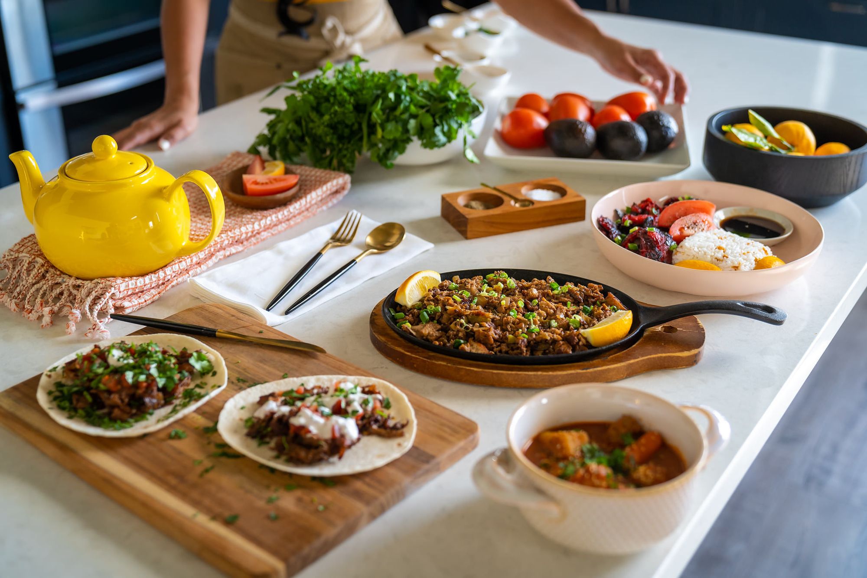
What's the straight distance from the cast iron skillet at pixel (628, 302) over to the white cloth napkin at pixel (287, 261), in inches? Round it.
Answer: 14 in
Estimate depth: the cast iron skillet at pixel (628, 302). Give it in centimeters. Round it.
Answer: 117 cm
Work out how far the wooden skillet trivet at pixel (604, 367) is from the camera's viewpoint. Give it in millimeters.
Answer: 1088 mm
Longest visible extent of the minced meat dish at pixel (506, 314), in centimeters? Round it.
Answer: 22 cm
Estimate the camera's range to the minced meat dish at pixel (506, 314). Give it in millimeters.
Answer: 1137 mm
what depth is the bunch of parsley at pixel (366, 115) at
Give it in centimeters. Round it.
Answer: 144 cm
